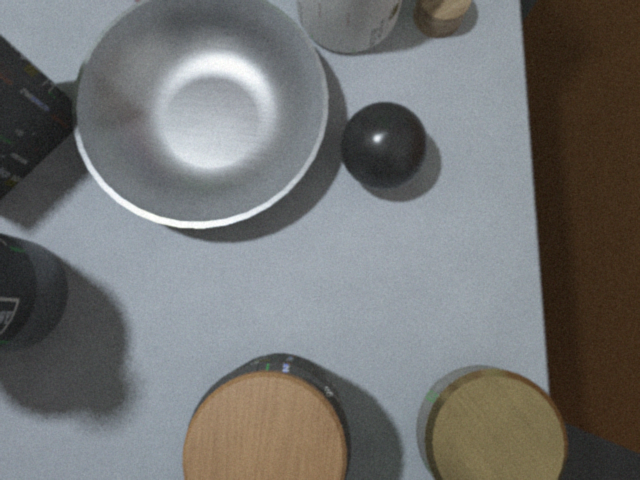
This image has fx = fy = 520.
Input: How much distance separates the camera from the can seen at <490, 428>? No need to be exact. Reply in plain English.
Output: It's roughly 306 mm from the lens.
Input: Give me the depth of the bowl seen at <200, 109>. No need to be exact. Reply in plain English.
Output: Looks like 367 mm.
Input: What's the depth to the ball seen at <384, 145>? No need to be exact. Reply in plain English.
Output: 311 mm from the camera.
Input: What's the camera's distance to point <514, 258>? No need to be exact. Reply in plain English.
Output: It's about 357 mm away.
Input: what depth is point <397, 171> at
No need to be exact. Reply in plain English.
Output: Roughly 318 mm.
